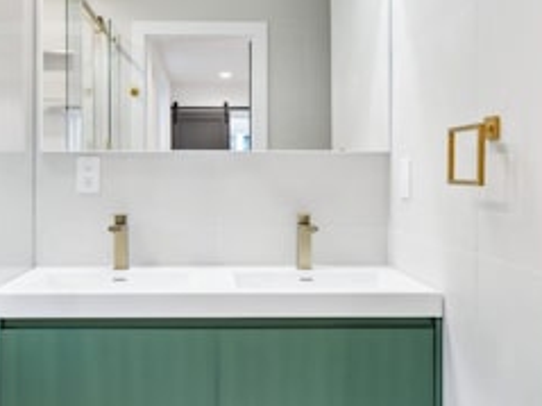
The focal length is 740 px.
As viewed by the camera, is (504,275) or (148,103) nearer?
(504,275)

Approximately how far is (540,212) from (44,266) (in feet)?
5.53

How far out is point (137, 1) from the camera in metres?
2.51

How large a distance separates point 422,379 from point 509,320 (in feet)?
1.74

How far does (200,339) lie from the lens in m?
2.04

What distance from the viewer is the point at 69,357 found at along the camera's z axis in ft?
6.62

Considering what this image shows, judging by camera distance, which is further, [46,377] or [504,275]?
[46,377]

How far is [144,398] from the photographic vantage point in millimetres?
2036

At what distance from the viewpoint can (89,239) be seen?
8.27ft

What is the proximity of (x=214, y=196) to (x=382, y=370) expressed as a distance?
84 cm

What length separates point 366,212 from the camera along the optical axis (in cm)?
260

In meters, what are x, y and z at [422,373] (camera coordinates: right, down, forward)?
(0.40, 0.46, 2.08)

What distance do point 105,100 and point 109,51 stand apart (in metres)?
0.17

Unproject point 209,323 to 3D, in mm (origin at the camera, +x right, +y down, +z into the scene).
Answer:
(-174, 329, 2051)

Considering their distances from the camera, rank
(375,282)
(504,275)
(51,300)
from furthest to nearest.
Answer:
(375,282) → (51,300) → (504,275)

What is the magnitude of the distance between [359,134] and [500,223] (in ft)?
3.18

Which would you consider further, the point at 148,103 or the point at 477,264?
the point at 148,103

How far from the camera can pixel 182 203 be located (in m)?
2.55

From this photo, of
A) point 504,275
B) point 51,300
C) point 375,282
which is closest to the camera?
point 504,275

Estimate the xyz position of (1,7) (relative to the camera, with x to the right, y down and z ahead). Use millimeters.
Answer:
(-786, -567, 2072)

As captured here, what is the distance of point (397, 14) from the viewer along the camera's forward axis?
2.45 m

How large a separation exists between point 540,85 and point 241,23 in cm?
132

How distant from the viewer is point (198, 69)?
8.28ft
